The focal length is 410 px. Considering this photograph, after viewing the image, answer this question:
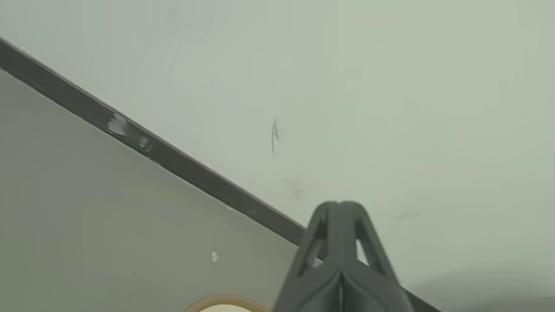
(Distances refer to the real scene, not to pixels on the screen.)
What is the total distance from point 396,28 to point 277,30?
15.1cm

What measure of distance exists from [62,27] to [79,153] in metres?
0.18

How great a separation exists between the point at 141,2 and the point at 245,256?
0.40 meters

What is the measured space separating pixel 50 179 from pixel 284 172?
1.052 ft

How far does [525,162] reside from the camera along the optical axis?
0.55 m

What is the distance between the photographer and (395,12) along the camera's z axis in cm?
48.5

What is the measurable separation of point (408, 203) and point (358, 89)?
22.0 cm

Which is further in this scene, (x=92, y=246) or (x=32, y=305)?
(x=92, y=246)

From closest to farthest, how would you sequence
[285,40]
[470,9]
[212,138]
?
1. [470,9]
2. [285,40]
3. [212,138]

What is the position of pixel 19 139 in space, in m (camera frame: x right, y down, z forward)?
(-0.348, -0.023, 0.621)

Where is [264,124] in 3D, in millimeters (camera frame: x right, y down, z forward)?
(-17, -47, 631)

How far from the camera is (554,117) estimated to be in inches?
19.89

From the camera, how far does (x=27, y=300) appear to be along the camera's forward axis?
1.631 ft

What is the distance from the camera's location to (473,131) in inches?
21.60

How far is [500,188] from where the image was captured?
59.1cm

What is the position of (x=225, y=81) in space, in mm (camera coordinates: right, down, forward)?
(-71, -106, 603)

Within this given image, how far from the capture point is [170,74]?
2.029ft

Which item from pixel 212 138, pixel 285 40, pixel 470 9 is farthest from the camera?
pixel 212 138

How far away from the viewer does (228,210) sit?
28.92 inches

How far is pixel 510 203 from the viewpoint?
601 millimetres

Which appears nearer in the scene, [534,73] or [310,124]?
[534,73]

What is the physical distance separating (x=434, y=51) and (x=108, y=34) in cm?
43.9
